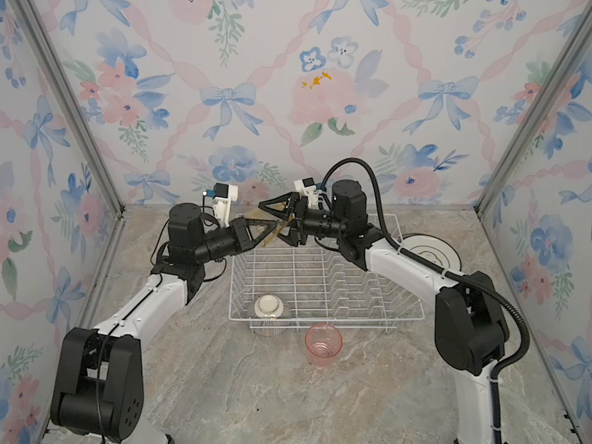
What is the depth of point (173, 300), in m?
0.607
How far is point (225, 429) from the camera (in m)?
0.816
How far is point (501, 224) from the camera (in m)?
1.182
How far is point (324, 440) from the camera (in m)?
0.803
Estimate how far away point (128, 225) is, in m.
1.202
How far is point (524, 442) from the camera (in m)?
0.805
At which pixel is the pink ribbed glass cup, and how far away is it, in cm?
(326, 343), 92.9 cm
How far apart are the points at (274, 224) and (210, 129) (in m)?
0.416
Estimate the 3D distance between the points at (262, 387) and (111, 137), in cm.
78.3
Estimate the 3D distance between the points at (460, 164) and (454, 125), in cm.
14.4
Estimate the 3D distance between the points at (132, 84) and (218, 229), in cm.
49.8
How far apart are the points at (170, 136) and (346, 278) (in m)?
0.632
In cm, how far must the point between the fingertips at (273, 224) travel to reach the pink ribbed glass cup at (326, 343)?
33.1
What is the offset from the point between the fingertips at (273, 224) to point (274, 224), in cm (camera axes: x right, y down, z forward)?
0.2, 0.1, -1.1
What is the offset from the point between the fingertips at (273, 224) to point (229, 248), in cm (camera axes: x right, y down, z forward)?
-8.6, 5.0, -6.4
